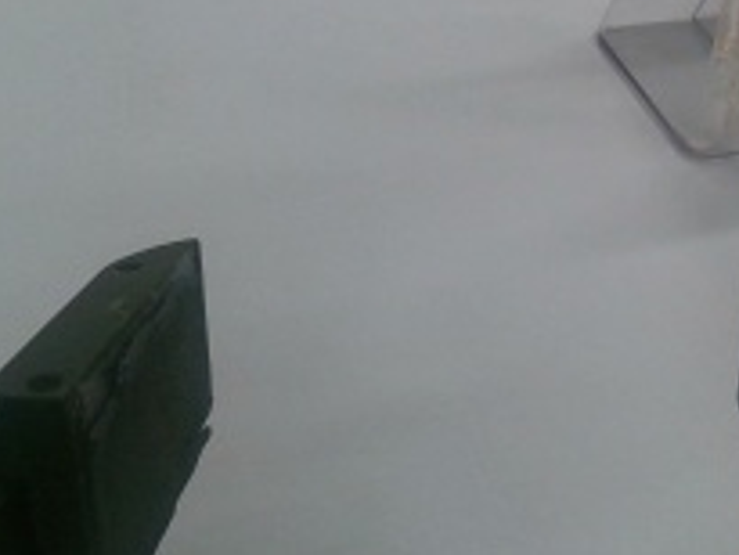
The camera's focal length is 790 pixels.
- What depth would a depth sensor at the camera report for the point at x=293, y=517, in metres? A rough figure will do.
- 0.14 meters
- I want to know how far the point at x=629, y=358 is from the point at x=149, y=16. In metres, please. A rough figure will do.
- 0.15 meters
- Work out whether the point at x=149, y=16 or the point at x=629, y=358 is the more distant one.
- the point at x=149, y=16
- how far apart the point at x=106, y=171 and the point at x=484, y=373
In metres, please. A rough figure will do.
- 0.10 meters
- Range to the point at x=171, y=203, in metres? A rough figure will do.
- 0.18 meters
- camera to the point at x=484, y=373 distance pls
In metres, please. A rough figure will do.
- 0.17 meters
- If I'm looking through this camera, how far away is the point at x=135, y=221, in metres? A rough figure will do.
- 0.17 meters
